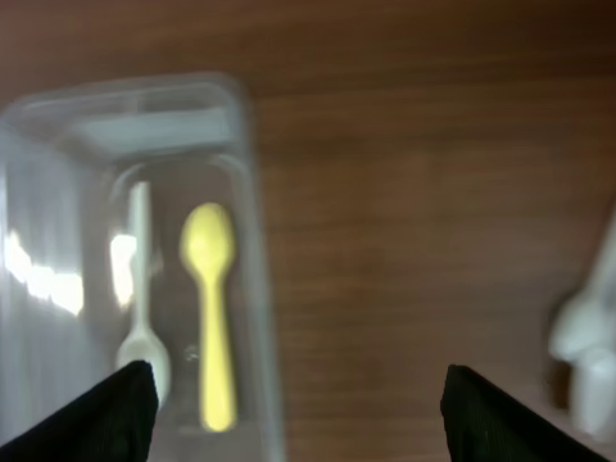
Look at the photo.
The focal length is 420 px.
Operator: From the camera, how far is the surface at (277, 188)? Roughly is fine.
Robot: The surface at (277, 188) sits about 31 centimeters away.
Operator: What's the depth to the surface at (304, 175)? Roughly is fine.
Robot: Its depth is about 31 centimeters.
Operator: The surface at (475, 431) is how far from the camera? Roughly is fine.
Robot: That's 8 centimeters.
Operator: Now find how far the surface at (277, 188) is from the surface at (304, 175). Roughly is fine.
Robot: Best guess: 2 centimeters.
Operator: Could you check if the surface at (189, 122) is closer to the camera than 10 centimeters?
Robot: No.
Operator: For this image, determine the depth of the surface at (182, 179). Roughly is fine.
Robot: The camera is 31 centimeters from the surface at (182, 179).
